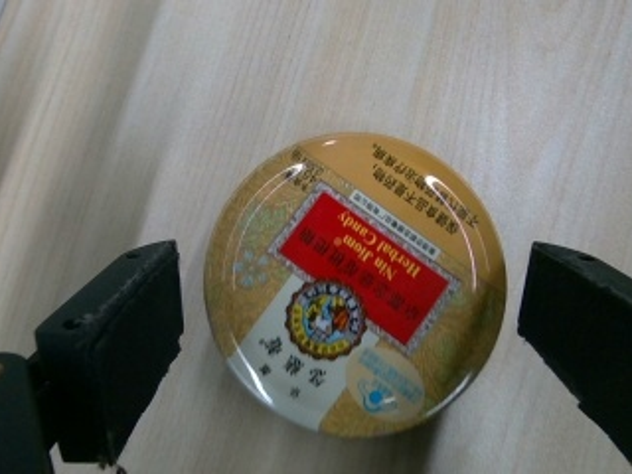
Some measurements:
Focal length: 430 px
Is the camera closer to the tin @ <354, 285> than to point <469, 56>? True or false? true
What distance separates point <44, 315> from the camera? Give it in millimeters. Relative to the camera, point <44, 315> sits at a depth of 120 millimeters.
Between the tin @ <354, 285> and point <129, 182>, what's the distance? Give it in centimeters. From the tin @ <354, 285> to point <129, 182> it is 7 centimeters.
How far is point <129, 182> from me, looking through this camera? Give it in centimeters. Point <129, 182> is at a depth of 13 centimeters.
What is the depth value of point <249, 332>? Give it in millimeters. Seen from the camera, point <249, 332> lies at a depth of 98 millimeters.
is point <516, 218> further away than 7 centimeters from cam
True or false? true
